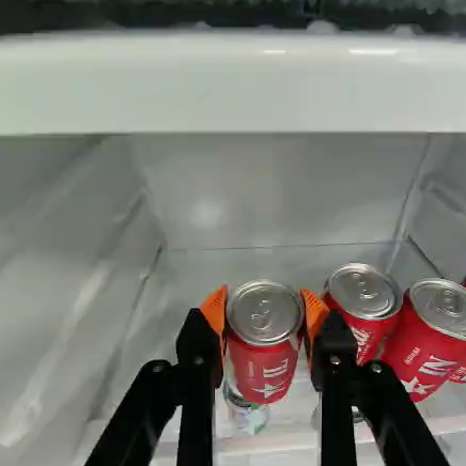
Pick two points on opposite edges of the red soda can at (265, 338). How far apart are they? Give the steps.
Physical span ≈ 9.1 cm
Opposite edges: (265, 280), (265, 403)
Span in the image = 403 - 280 = 123 px
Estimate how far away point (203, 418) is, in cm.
10.0
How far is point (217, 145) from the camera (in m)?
0.306
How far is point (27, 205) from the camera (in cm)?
15.4
